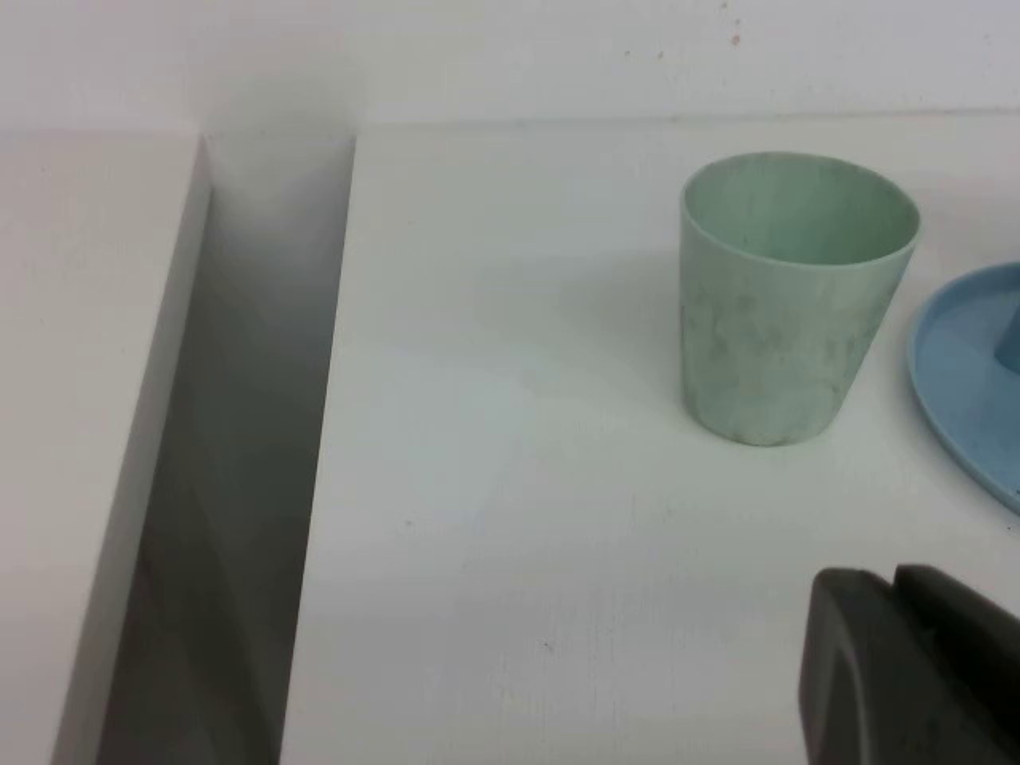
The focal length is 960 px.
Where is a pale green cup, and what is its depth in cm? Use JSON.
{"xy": [792, 290], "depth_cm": 30.8}
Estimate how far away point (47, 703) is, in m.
0.292
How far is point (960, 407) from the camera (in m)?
0.387
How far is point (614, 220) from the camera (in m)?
0.517
